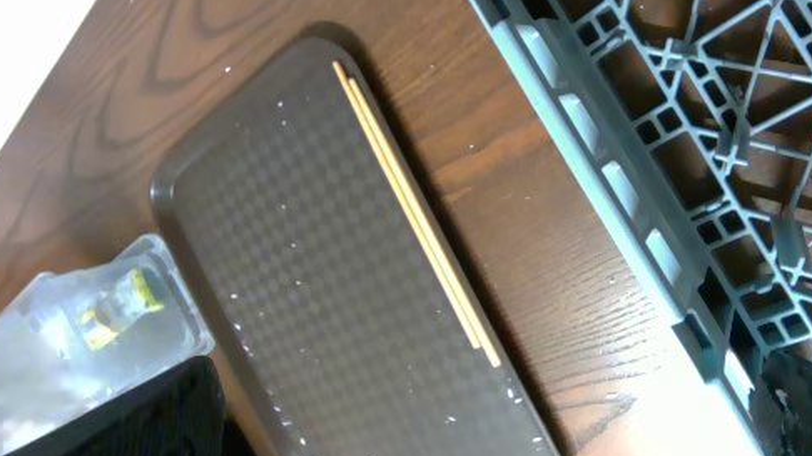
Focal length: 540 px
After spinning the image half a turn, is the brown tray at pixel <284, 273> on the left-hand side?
no

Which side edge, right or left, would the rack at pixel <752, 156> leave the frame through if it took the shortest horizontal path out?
right

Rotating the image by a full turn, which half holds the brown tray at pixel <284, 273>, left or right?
left

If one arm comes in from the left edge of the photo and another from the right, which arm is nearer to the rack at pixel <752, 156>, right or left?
right

